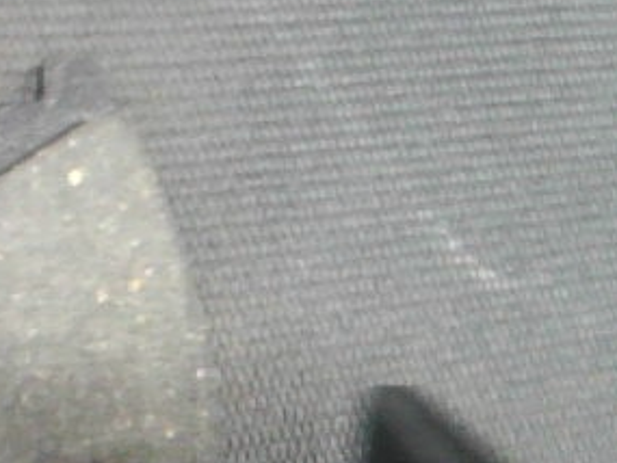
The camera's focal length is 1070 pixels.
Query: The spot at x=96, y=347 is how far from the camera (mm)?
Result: 138
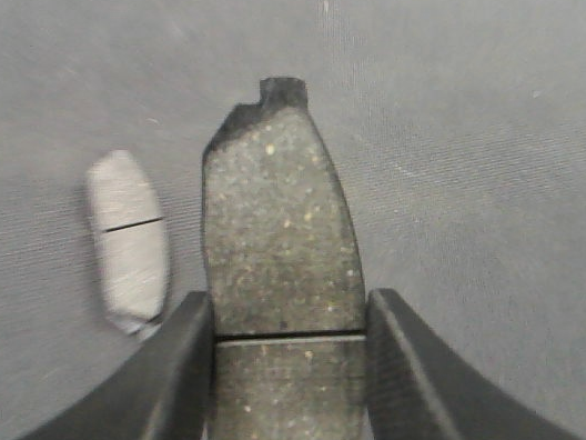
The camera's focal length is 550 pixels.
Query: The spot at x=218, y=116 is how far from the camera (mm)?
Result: 360
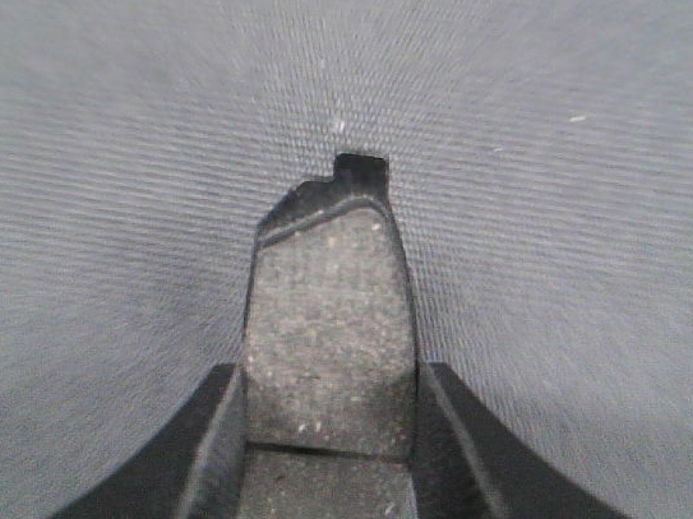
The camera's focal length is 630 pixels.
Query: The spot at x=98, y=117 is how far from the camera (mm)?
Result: 179
